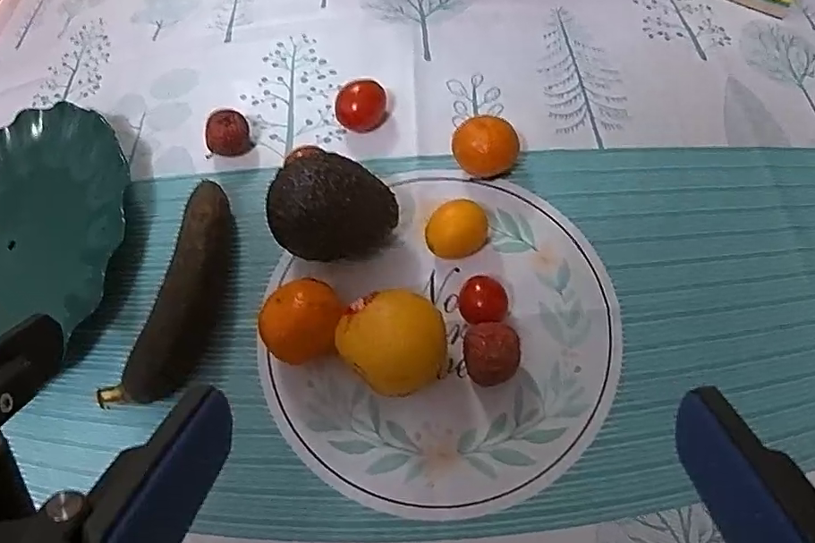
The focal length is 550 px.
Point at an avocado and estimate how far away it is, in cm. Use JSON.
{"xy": [327, 208], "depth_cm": 27.1}
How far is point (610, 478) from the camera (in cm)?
25.4
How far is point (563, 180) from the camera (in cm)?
33.6
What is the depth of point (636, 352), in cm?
28.5
